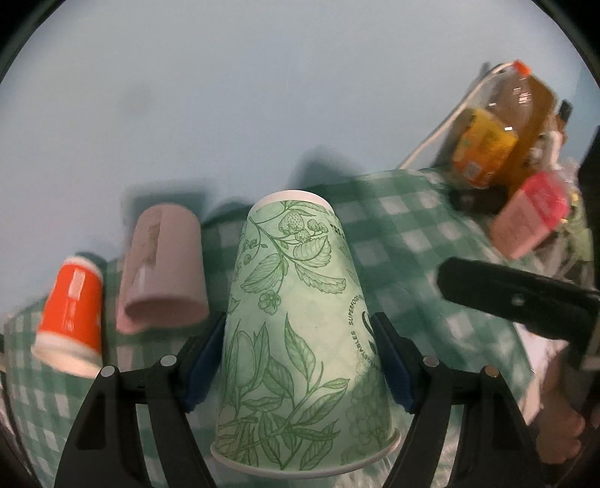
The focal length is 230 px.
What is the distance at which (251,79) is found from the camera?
14.5 centimetres

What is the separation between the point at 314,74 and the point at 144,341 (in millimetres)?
300

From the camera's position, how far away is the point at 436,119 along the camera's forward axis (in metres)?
0.25

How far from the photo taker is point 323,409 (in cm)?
5.8

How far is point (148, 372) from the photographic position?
0.06 m

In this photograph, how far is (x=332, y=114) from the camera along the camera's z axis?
20.4 cm

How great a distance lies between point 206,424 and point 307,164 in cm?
28.9

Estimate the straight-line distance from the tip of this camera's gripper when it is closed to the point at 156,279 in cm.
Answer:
10.7

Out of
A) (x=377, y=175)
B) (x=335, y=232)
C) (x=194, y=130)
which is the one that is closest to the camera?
(x=335, y=232)

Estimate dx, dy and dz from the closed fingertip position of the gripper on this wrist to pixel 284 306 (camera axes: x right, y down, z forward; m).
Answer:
(-0.005, -0.016, -0.048)

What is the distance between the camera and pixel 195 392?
0.07 m

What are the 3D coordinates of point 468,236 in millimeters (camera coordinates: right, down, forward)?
(250, -24, 271)

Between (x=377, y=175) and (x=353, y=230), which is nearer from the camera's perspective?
(x=353, y=230)

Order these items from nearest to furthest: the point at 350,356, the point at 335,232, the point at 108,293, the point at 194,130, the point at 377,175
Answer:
the point at 350,356 < the point at 335,232 < the point at 194,130 < the point at 108,293 < the point at 377,175

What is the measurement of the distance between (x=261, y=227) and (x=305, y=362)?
6.8 cm

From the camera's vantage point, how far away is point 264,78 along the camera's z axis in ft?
0.49

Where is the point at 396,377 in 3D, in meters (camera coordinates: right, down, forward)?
(0.036, 0.046, 0.070)

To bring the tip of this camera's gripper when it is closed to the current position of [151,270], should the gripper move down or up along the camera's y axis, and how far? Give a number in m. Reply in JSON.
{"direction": "up", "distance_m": 0.022}

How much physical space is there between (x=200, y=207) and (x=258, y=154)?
0.09 metres

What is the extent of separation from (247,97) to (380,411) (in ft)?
0.73

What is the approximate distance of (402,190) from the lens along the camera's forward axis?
30.4 centimetres

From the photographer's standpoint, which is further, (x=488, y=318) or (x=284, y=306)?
(x=488, y=318)

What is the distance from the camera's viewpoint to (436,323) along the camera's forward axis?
20.9 centimetres

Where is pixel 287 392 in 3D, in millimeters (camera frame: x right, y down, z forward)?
(-3, 43, 62)

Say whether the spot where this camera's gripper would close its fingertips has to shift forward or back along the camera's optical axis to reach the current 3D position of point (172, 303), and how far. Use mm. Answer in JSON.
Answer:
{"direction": "forward", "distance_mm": 26}

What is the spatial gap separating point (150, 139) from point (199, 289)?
0.449ft

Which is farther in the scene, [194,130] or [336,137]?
[336,137]
